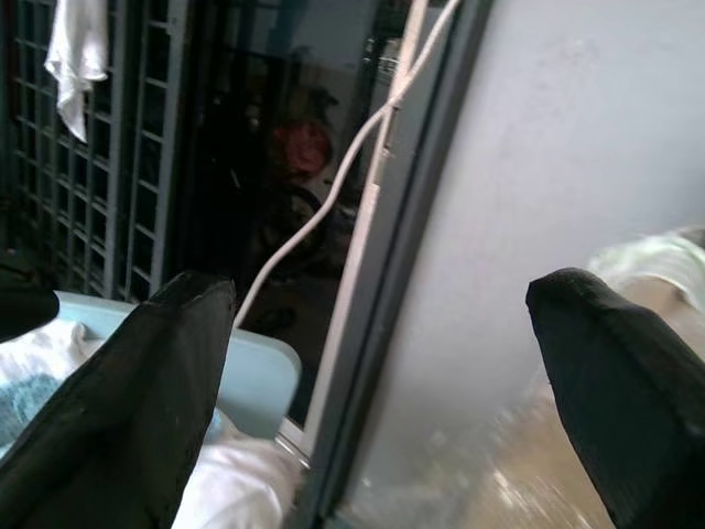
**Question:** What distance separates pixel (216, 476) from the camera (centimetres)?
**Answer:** 36.5

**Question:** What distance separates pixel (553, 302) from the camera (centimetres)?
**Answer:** 9.4

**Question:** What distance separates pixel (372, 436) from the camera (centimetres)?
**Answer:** 90.8

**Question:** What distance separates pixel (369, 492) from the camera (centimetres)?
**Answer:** 92.9

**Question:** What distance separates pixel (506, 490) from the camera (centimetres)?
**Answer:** 16.7

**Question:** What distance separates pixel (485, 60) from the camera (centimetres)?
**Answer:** 67.9

